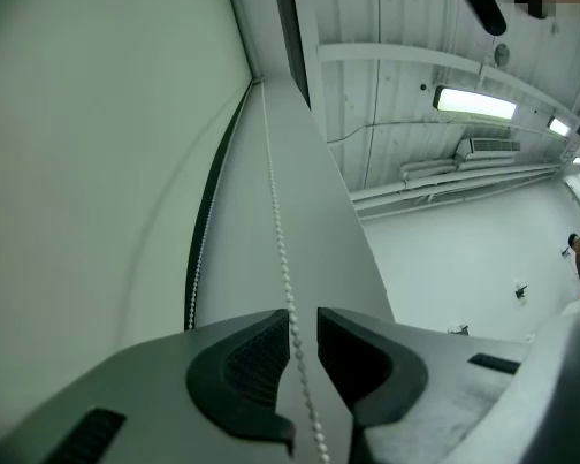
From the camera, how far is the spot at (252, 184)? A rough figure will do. 0.32 m
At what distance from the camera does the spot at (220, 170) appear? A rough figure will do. 0.35 m
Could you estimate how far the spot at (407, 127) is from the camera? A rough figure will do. 1.40 m
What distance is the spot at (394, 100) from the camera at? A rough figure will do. 1.17 m
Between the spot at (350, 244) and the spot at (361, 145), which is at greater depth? The spot at (361, 145)
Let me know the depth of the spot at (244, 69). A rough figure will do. 0.59 m
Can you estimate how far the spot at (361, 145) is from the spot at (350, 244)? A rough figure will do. 1.81 m
